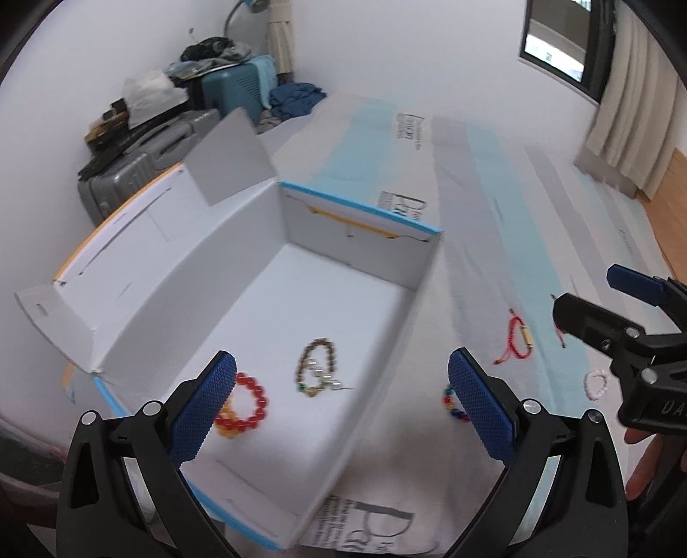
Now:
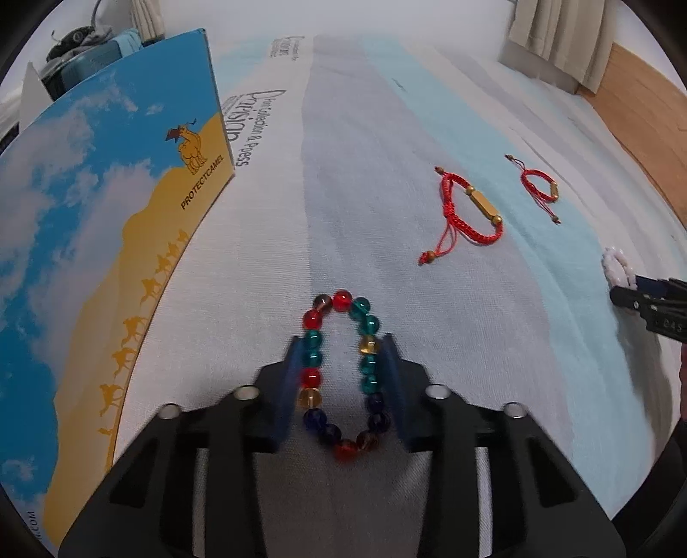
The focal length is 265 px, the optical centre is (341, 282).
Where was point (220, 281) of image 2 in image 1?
[418, 357]
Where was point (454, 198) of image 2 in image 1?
[514, 331]
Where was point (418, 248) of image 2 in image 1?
[494, 356]
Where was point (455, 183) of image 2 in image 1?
[517, 322]
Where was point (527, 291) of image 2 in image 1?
[533, 382]
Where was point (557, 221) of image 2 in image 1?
[564, 346]
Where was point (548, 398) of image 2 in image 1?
hidden
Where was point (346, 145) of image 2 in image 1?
[469, 283]
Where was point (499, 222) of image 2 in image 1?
[531, 347]
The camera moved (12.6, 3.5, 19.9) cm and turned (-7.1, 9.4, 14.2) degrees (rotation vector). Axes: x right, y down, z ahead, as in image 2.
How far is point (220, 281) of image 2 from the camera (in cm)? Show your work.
In image 1: (418, 357)
Lens distortion: too large to triangulate
Depth: about 13.4 cm
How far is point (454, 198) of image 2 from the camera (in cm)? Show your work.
In image 1: (514, 331)
Lens distortion: too large to triangulate
Depth: about 18.2 cm
